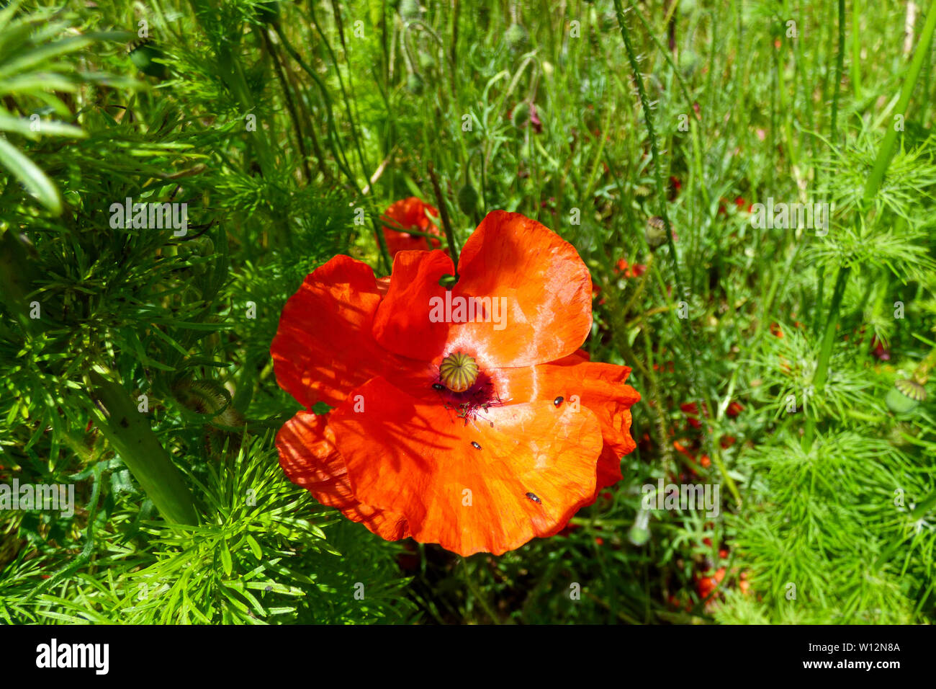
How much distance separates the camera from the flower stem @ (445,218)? 209 millimetres
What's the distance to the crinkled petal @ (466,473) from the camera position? 181 millimetres
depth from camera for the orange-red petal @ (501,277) 196 millimetres
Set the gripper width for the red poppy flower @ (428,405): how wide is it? 78 millimetres
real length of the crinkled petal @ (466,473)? 53 millimetres
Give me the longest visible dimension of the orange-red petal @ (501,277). 49 millimetres
